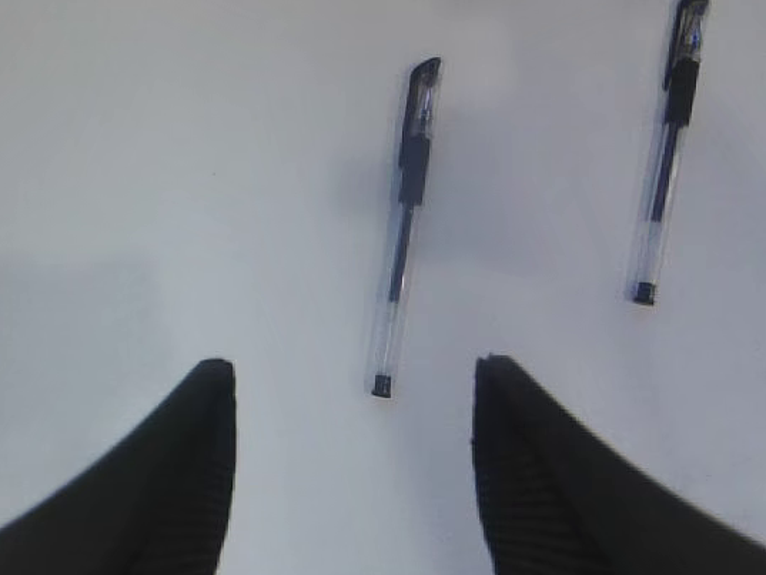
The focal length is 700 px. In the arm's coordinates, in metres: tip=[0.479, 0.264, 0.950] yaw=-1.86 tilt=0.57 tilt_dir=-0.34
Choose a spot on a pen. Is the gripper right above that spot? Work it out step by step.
Pen: pixel (685, 56)
Going straight down, the gripper lands at: (333, 380)
Offset right in the picture ≈ 0.157 m
Offset up in the picture ≈ 0.146 m
Picture right, in the arm's axes = (cos(yaw), sin(yaw)) = (cos(-1.86), sin(-1.86)) = (-0.285, -0.958)
Picture up, in the arm's axes = (-sin(yaw), cos(yaw)) = (0.958, -0.285)
Move = offset right * picture right + offset up * picture up = 0.157 * (-0.285, -0.958) + 0.146 * (0.958, -0.285) = (0.095, -0.192) m
Target = tip + move = (0.479, 0.264) + (0.095, -0.192) = (0.574, 0.072) m
Distance to move = sqrt(0.095^2 + (-0.192)^2) = 0.214 m
Lined up (within 0.02 m)? 0.214 >= 0.02, so no
